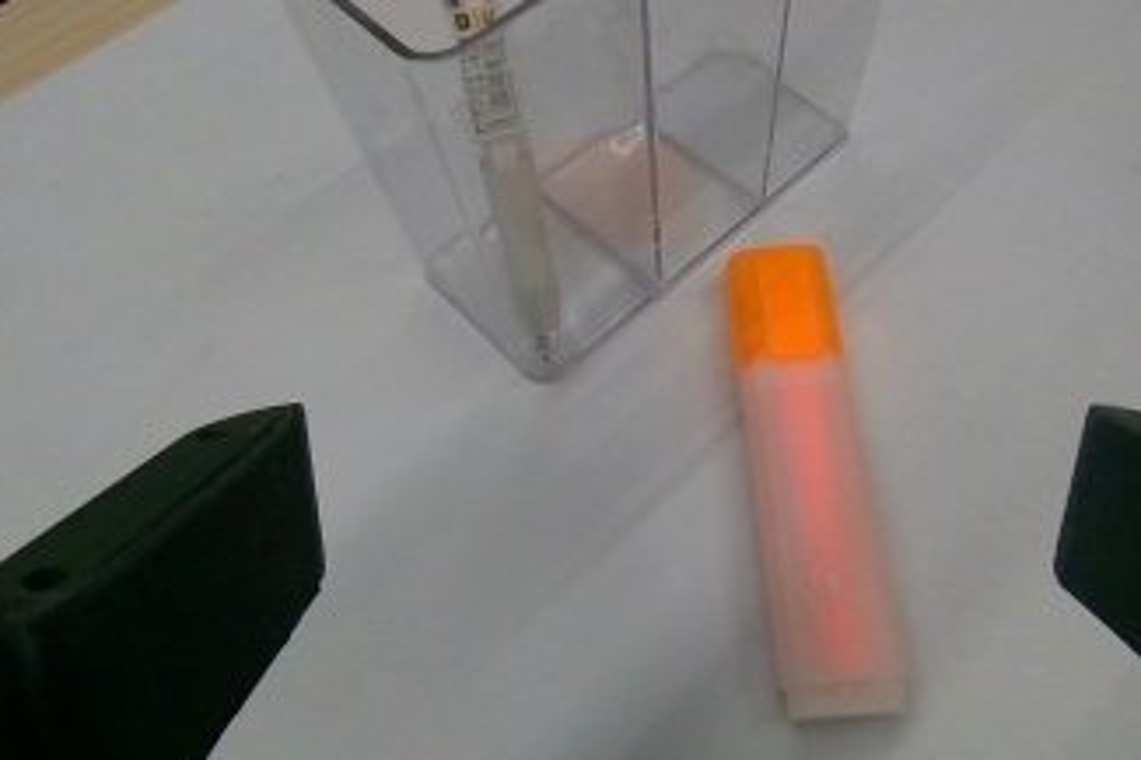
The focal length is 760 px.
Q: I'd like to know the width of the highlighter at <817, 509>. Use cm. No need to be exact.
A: about 3 cm
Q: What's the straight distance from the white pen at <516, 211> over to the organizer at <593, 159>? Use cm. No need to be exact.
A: about 2 cm
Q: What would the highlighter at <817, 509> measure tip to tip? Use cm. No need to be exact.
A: about 11 cm
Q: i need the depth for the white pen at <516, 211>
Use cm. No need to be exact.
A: about 15 cm
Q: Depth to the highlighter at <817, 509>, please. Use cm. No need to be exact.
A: about 17 cm
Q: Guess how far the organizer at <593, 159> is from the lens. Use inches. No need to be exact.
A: about 6 in
